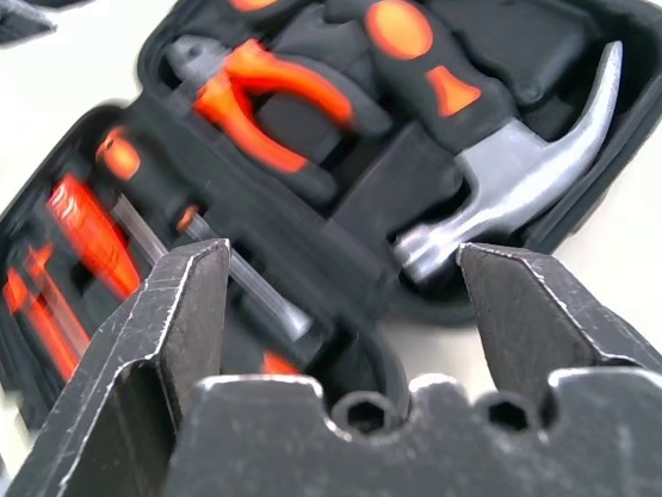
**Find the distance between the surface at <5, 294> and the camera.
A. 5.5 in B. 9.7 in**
B

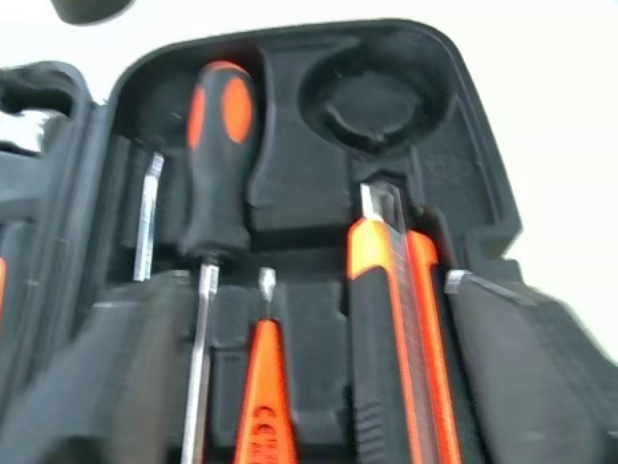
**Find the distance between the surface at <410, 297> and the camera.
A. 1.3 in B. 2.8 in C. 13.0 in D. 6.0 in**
D

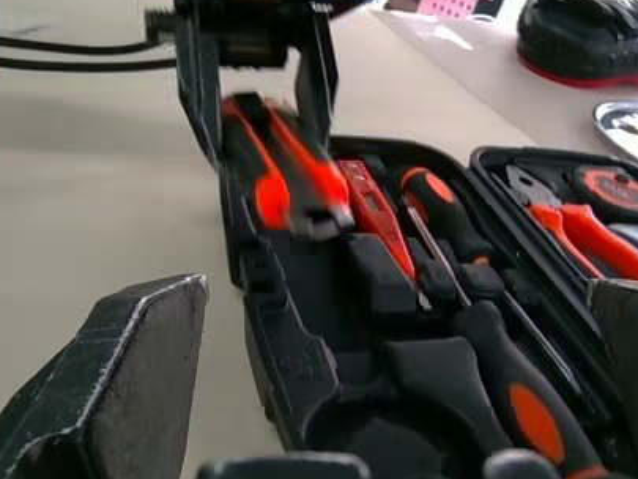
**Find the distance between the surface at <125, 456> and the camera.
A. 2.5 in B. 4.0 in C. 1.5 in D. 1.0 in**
A

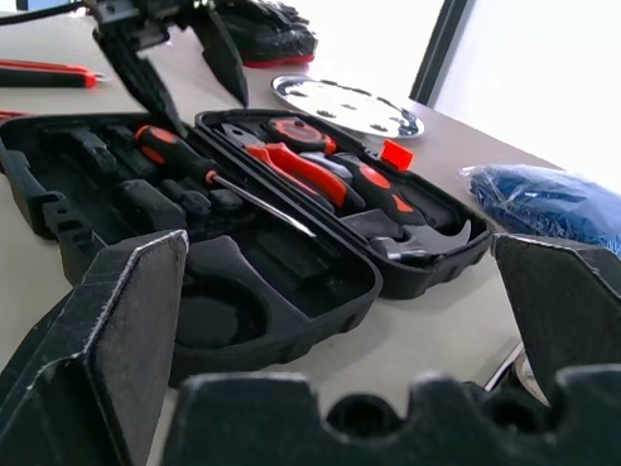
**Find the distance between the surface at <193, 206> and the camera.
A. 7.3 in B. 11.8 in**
B

